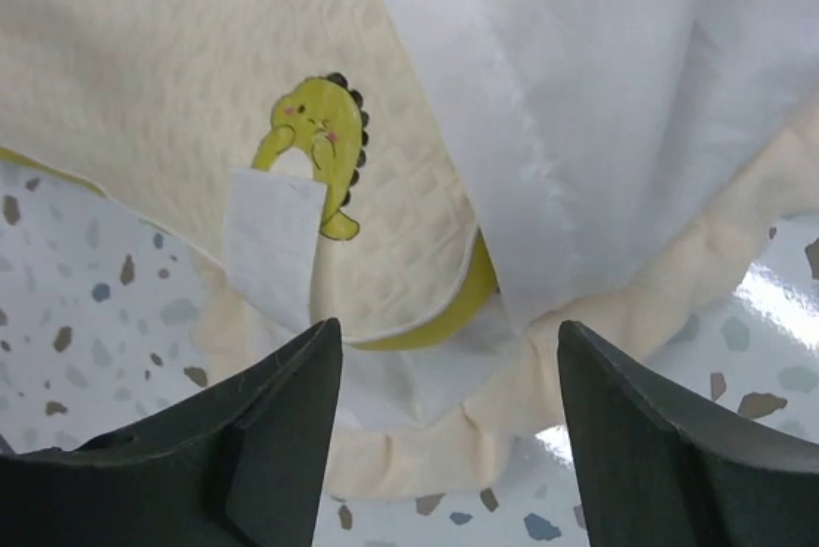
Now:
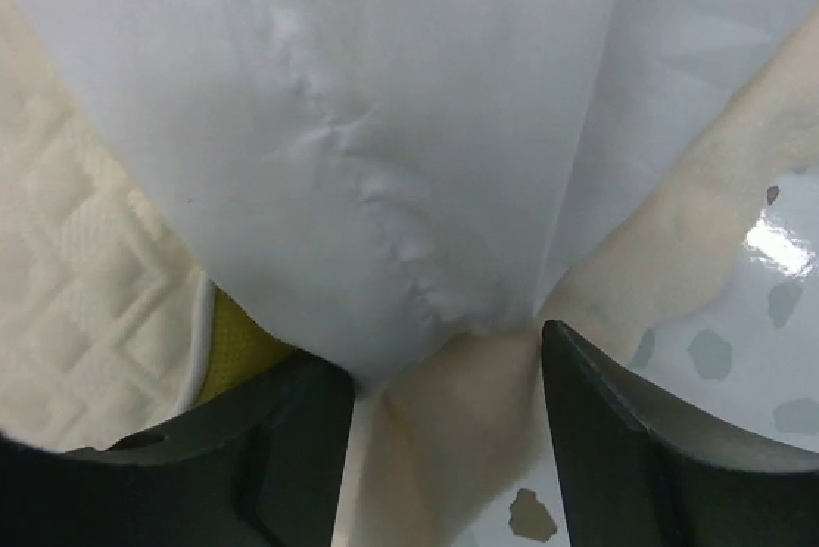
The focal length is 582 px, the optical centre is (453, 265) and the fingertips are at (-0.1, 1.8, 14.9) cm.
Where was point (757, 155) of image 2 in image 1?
[756, 205]
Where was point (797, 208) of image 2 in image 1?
[788, 241]
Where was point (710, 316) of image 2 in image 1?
[734, 307]
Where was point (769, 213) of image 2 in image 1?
[770, 243]
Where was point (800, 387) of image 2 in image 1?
[795, 358]
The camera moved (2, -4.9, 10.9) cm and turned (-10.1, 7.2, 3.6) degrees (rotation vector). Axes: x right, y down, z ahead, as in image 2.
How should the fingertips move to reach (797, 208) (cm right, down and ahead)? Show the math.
Match in image 1: (788, 241)
Lens distortion: small
With the camera's turn undone = (788, 241) rotated by (10.1, -7.2, -3.6) degrees = (698, 123)
Disparity in x = 698 − 797 = -99 px
Pixels from centre = 698 − 453 = 245 px
Depth = (focal length × move right − pixels from centre × move ahead) ÷ disparity = (582 × 2 − 245 × 10.9) ÷ (-99) = (1164 − 2670.5) ÷ (-99) = -1506.5 ÷ (-99) = 15.2 cm
Right of the camera ≈ 9.1 cm
Down from the camera ≈ -1.5 cm
Offset = (right, down, depth) − fingertips = (9.1, -1.5, 15.2) − (-0.1, 1.8, 14.9) = (9.2, -3.3, 0.3) cm
Would closing now pinch that exact spot? no
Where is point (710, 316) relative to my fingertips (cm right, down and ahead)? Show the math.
Match in image 1: (734, 307)
Lens distortion: small
With the camera's turn undone = (734, 307) rotated by (10.1, -7.2, -3.6) degrees = (648, 190)
Disparity in y = 190 − 316 = -126 px
Pixels from centre = 190 − 265 = -75 px
Depth = (focal length × move down − pixels from centre × move ahead) ÷ disparity = (582 × (-4.9) − (-75) × 10.9) ÷ (-126) = (-2851.8 − (-817.5)) ÷ (-126) = -2034.3 ÷ (-126) = 16.1 cm
Right of the camera = (x − centre x) × depth ÷ focal length = (710 − 453) × 16.1 ÷ 582 = 7.1 cm
Down from the camera = (y − centre y) × depth ÷ focal length = (316 − 265) × 16.1 ÷ 582 = 1.4 cm
Offset = (right, down, depth) − fingertips = (7.1, 1.4, 16.1) − (-0.1, 1.8, 14.9) = (7.2, -0.4, 1.2) cm
Would closing now pinch that exact spot? no
